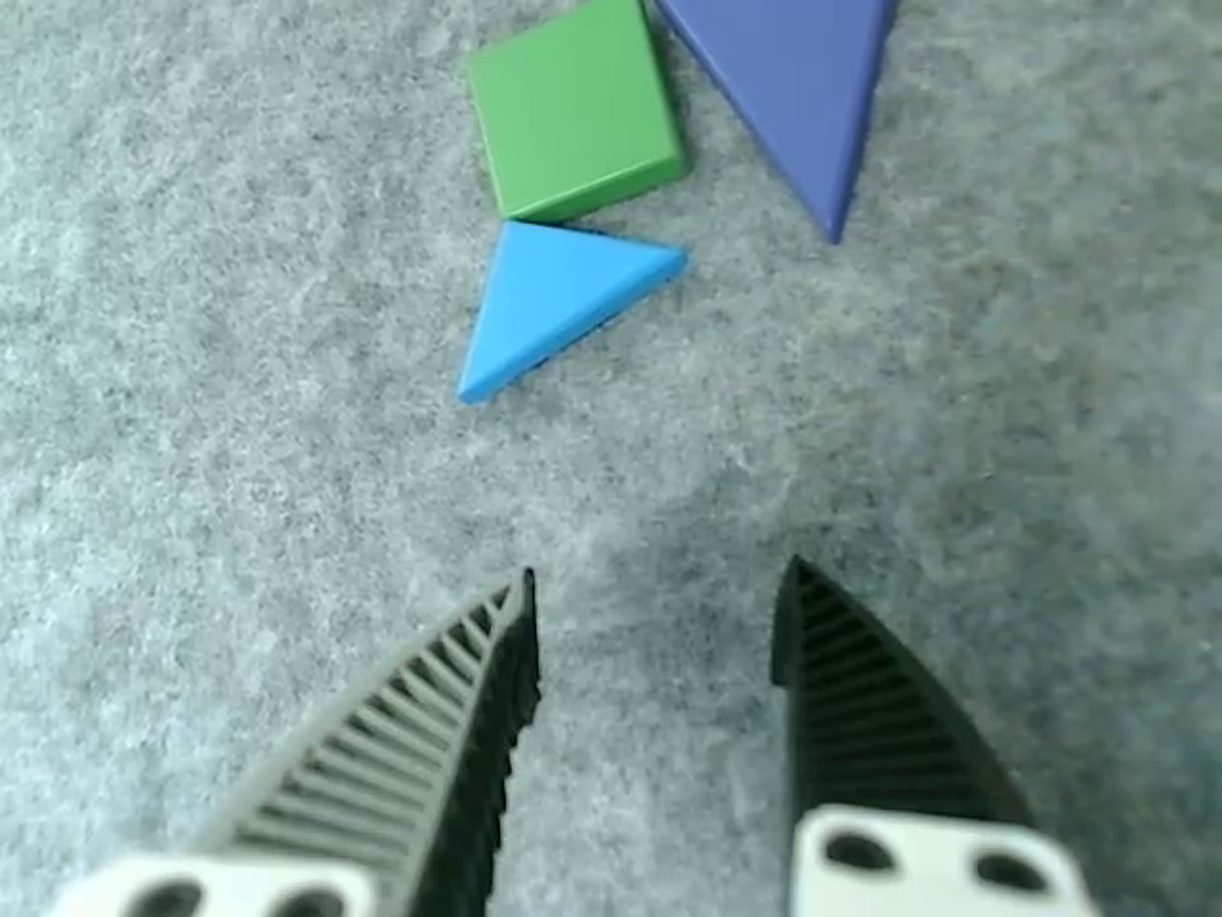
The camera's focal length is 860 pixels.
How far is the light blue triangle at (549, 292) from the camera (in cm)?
15.6
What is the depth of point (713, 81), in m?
0.156
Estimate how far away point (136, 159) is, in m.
0.186
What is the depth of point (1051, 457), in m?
0.133
